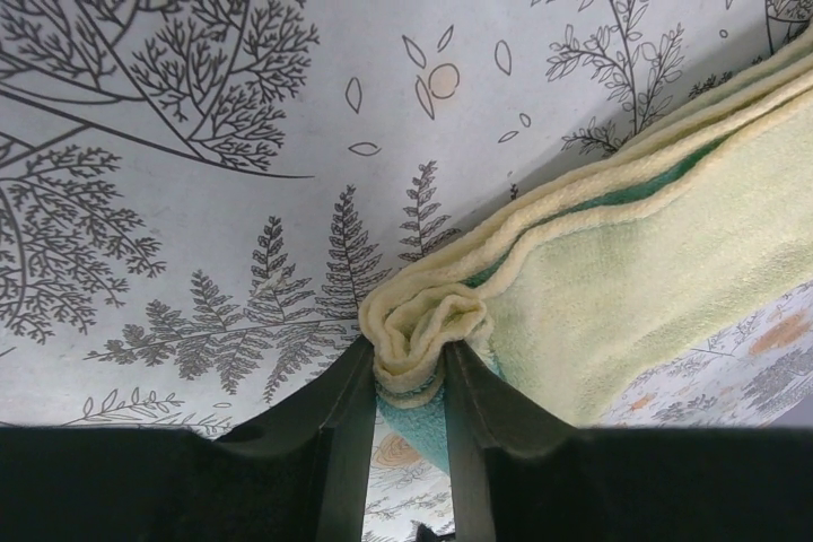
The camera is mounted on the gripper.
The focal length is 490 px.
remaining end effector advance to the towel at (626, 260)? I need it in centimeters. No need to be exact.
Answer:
2 centimeters.
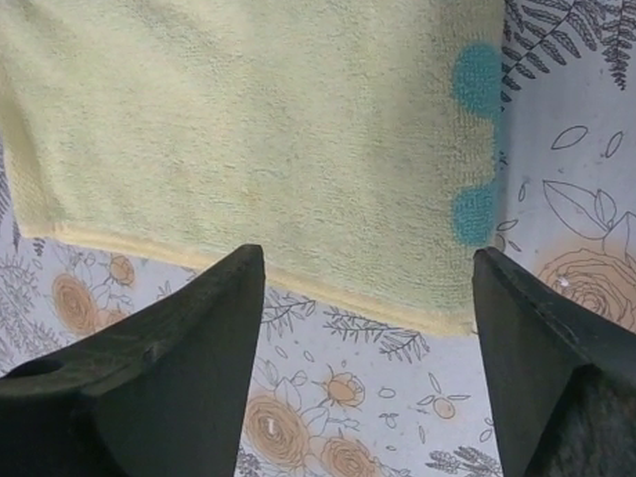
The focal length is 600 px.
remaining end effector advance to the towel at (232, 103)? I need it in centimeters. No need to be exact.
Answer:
9 centimeters.
